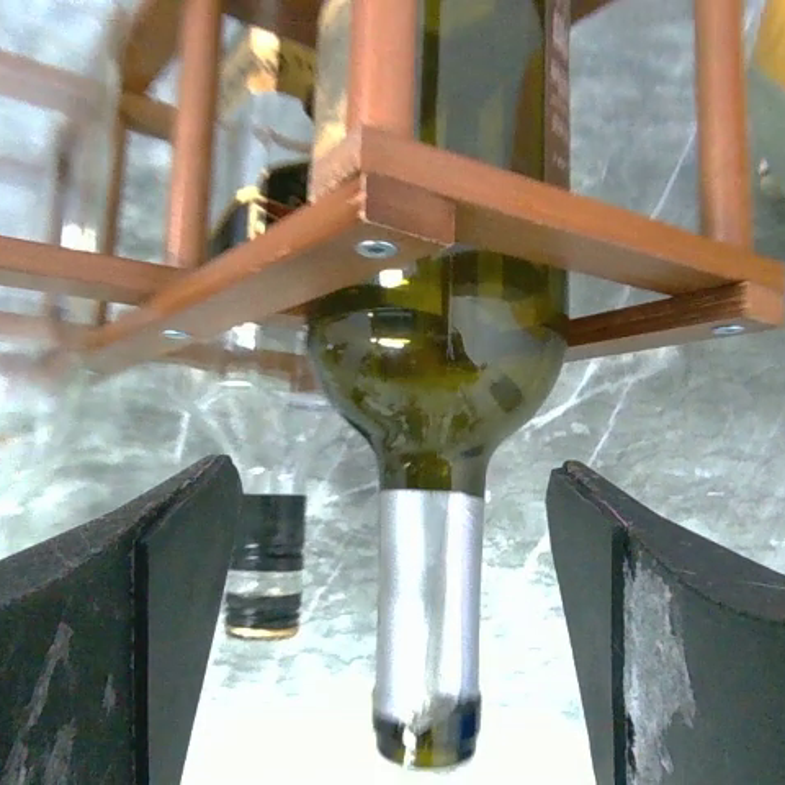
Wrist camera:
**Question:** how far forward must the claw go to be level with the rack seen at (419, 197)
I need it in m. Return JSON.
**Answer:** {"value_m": 0.02}

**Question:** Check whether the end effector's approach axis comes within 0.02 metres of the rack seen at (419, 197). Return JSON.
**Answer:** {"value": false}

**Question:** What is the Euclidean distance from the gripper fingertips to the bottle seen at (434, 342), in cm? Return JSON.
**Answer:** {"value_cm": 4}

